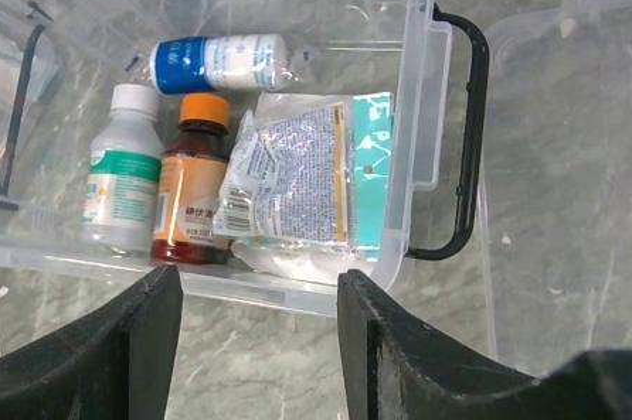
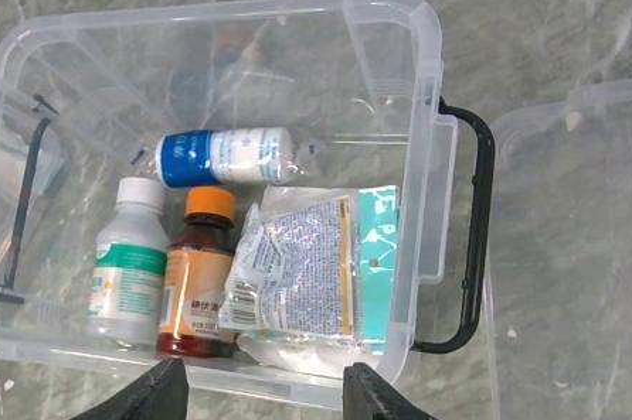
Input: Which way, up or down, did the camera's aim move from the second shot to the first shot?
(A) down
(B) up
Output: (A) down
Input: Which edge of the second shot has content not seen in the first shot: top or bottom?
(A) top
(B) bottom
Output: (A) top
